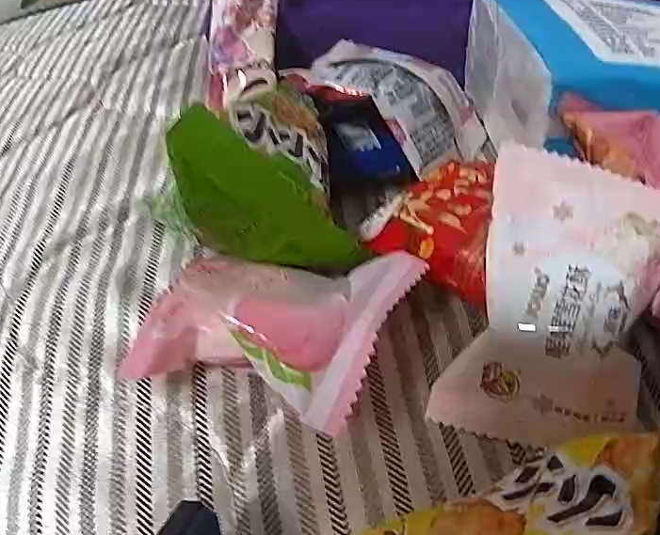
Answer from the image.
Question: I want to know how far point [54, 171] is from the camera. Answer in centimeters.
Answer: 23.4

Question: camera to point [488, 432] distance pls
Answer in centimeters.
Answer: 13.8

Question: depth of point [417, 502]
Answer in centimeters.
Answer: 12.9

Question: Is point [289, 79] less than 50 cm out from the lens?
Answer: Yep

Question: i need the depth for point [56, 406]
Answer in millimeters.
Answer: 152

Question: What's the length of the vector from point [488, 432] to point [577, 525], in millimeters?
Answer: 64

